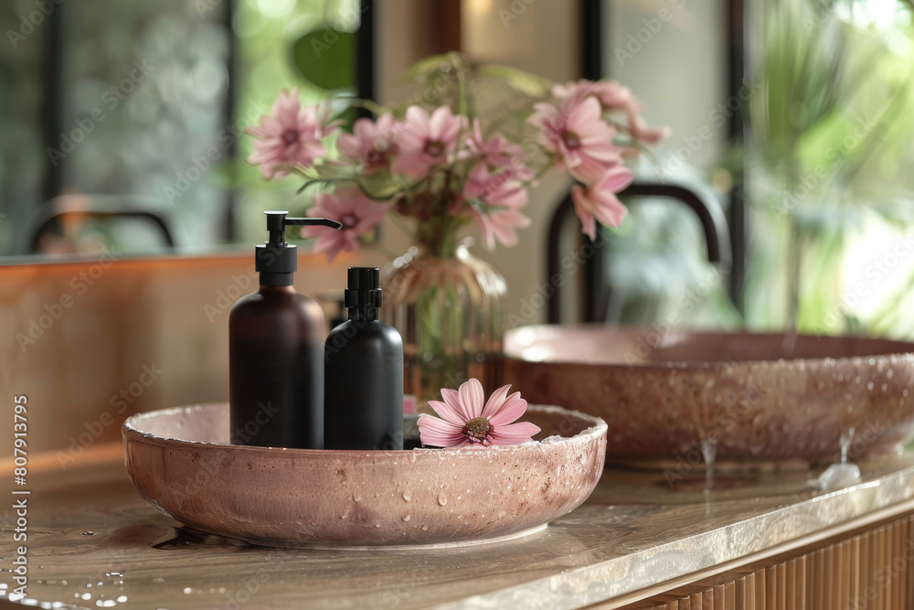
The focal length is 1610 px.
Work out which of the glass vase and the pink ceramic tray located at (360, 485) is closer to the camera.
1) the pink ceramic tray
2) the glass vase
1) the pink ceramic tray
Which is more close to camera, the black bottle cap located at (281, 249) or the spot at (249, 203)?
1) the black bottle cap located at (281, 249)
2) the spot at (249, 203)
1) the black bottle cap located at (281, 249)
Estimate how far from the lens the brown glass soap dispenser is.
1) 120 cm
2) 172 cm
1) 120 cm
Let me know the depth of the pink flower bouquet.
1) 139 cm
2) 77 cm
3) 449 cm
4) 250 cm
1) 139 cm
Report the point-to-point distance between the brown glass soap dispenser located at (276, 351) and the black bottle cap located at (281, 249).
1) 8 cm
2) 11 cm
1) 8 cm
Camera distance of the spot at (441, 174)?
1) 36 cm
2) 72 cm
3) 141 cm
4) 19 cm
3) 141 cm
